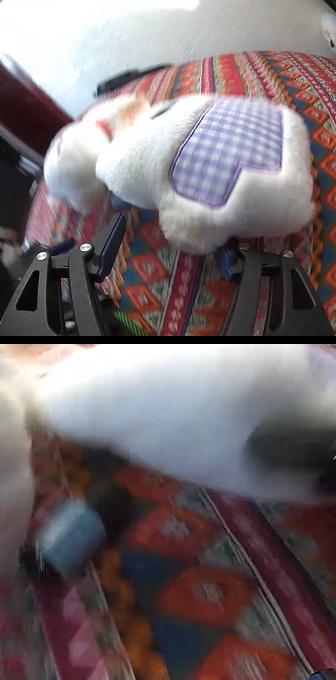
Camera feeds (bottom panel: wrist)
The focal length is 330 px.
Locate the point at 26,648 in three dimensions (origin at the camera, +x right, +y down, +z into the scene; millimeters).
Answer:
(-75, 71, 156)

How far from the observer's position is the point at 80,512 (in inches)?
6.46

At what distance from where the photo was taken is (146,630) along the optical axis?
0.18 metres

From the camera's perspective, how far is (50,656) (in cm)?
15.6

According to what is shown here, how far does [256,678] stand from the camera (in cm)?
16.5

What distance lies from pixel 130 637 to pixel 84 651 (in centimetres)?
2.6

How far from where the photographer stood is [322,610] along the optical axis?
199mm

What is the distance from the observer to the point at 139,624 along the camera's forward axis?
0.583ft

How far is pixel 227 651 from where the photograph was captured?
17.5 cm

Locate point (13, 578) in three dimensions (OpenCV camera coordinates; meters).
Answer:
(-0.092, 0.038, 0.182)

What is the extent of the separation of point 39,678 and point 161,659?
66mm

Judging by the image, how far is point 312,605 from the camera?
7.94 inches

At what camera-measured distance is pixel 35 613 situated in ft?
0.56

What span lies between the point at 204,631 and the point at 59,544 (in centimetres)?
9.4

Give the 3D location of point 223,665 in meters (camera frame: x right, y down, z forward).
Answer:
(0.031, 0.083, 0.169)

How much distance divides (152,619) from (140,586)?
0.02 meters
